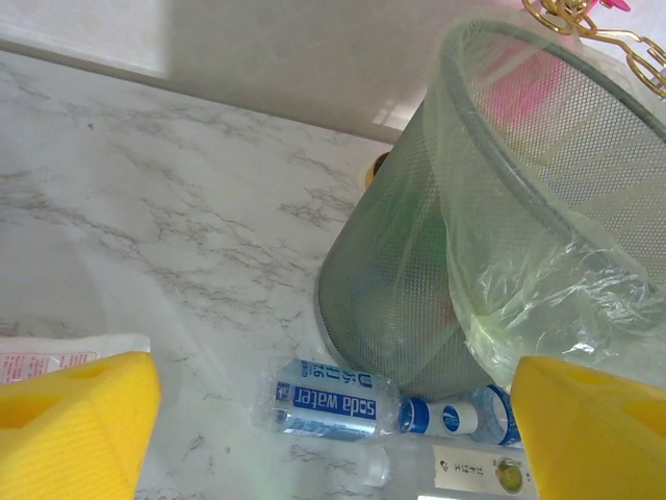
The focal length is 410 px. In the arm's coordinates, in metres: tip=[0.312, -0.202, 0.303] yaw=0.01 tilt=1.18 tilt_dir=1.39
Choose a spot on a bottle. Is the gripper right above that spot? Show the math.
Bottle: pixel (421, 468)
Going straight down, the gripper lands at: (179, 487)
Error right in the image: about 0.189 m
Error up in the image: about 0.020 m
Image right, in the arm's axes = (cos(yaw), sin(yaw)) = (cos(0.01), sin(0.01)) = (1.000, 0.010)
Image up, in the arm's axes = (-sin(yaw), cos(yaw)) = (-0.010, 1.000)
Move = error right * image right + error up * image up = 0.189 * (1.000, 0.010) + 0.020 * (-0.010, 1.000) = (0.189, 0.022) m
Target = tip + move = (0.312, -0.202) + (0.189, 0.022) = (0.501, -0.180) m
Distance to move = sqrt(0.189^2 + 0.022^2) = 0.190 m
Lined up (within 0.02 m)? 0.190 >= 0.02, so no
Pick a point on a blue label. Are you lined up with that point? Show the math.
Blue label: pixel (315, 400)
Going straight down, the gripper lands at: (179, 487)
Error right in the image: about 0.089 m
Error up in the image: about 0.063 m
Image right, in the arm's axes = (cos(yaw), sin(yaw)) = (cos(0.01), sin(0.01)) = (1.000, 0.010)
Image up, in the arm's axes = (-sin(yaw), cos(yaw)) = (-0.010, 1.000)
Move = error right * image right + error up * image up = 0.089 * (1.000, 0.010) + 0.063 * (-0.010, 1.000) = (0.088, 0.064) m
Target = tip + move = (0.312, -0.202) + (0.088, 0.064) = (0.400, -0.138) m
Distance to move = sqrt(0.088^2 + 0.064^2) = 0.109 m
Lined up (within 0.02 m)? 0.109 >= 0.02, so no
